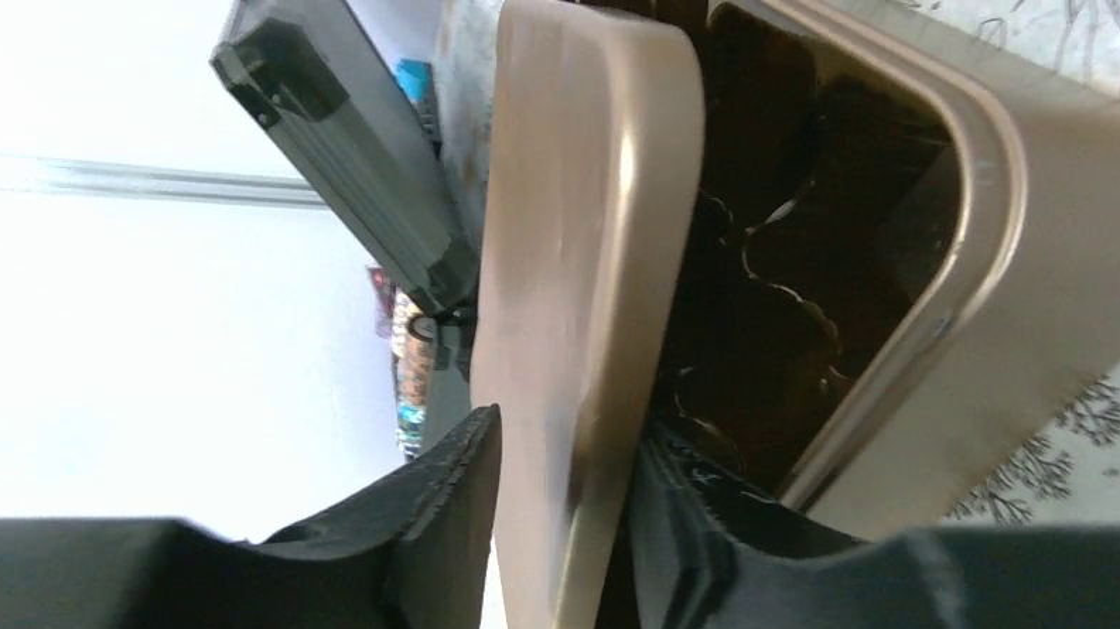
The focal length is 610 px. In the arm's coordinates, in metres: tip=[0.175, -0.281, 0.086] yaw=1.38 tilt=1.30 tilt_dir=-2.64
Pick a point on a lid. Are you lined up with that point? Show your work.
Lid: pixel (300, 67)
Going straight down, the gripper lands at: (691, 413)
Gap right in the picture ≈ -0.217 m
Gap up in the picture ≈ 0.159 m
Picture right, in the arm's axes = (cos(yaw), sin(yaw)) = (cos(1.38), sin(1.38)) = (0.190, 0.982)
Picture up, in the arm's axes = (-sin(yaw), cos(yaw)) = (-0.982, 0.190)
Move = gap right × picture right + gap up × picture up = -0.217 × (0.190, 0.982) + 0.159 × (-0.982, 0.190) = (-0.197, -0.183) m
Goal = tip + move = (0.175, -0.281) + (-0.197, -0.183) = (-0.022, -0.464) m
Length of the move = √((-0.197)² + (-0.183)²) = 0.269 m
Lined up (within 0.02 m)? 0.269 ≥ 0.02, so no
